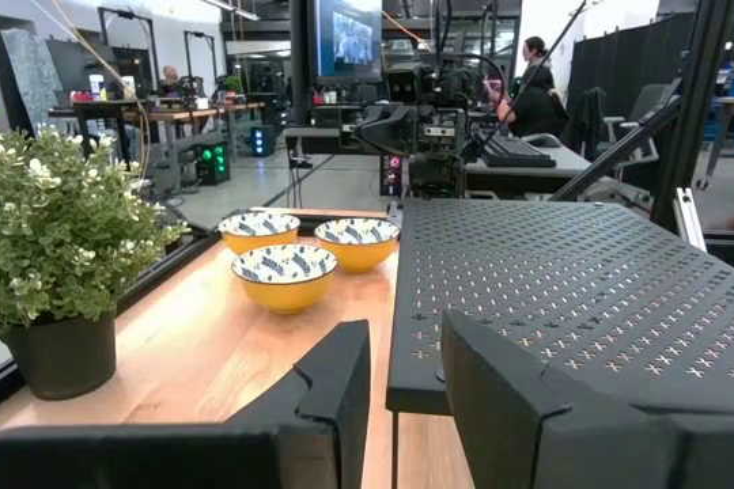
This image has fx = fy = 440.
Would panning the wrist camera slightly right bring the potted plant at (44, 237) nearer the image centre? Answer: No.
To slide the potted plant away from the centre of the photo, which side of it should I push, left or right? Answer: Right.
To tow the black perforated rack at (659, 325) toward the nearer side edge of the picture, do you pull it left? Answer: No.
